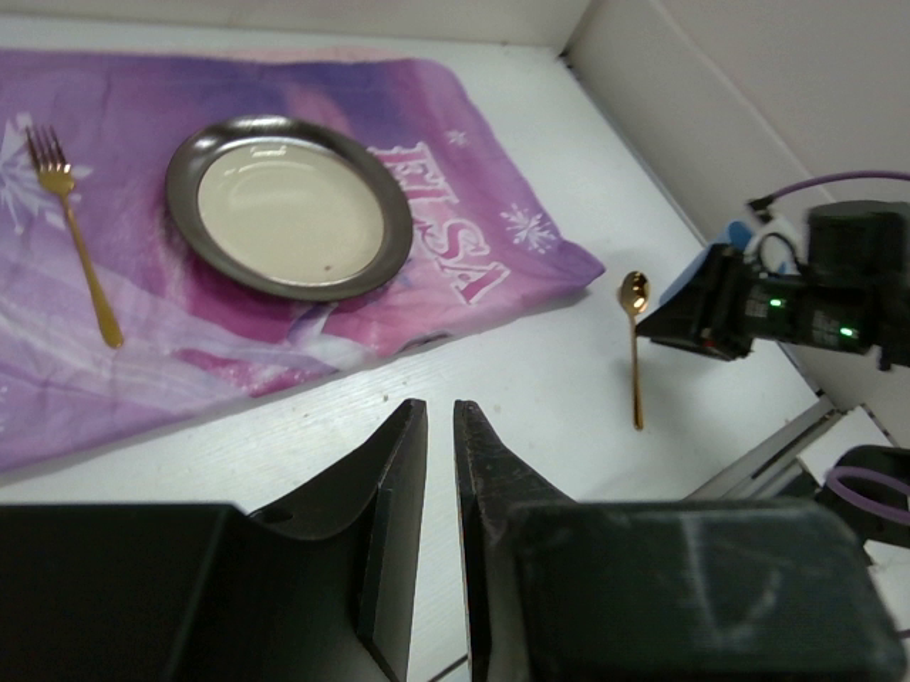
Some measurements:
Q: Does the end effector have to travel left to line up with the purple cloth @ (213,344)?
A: yes
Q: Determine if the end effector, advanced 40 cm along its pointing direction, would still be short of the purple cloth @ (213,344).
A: no
